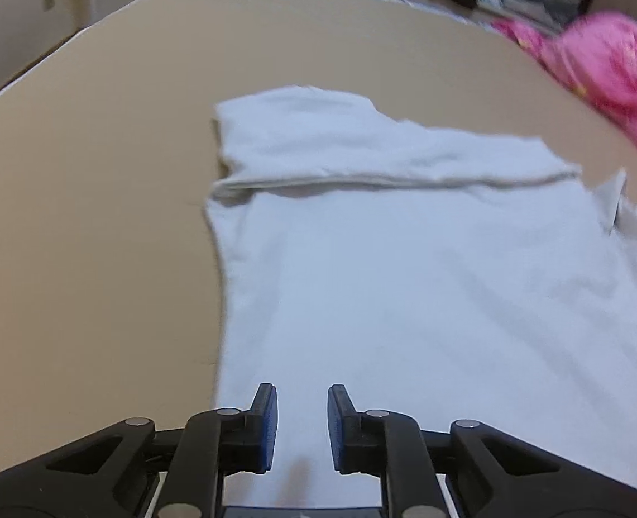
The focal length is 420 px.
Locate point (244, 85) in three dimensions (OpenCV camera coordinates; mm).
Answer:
(-100, -237, 524)

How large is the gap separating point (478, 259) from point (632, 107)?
3.285 feet

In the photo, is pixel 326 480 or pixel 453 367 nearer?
pixel 326 480

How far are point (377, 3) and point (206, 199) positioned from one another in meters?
1.121

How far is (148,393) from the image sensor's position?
223 millimetres

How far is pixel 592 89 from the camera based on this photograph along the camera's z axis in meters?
0.950

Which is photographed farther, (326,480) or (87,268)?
(87,268)

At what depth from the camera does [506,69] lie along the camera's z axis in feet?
3.064

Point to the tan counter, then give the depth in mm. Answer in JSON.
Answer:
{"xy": [65, 199], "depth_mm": 319}

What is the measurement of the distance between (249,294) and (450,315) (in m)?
0.156

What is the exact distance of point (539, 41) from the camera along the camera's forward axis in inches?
47.93

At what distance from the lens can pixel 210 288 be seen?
0.287 m

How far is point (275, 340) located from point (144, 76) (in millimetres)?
450

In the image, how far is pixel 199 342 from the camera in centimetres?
25.6

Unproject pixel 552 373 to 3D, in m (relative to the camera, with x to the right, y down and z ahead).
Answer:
(0.191, 0.089, 0.289)

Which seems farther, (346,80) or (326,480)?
(346,80)

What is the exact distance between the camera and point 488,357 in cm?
28.9

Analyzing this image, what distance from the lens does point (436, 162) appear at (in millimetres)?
447
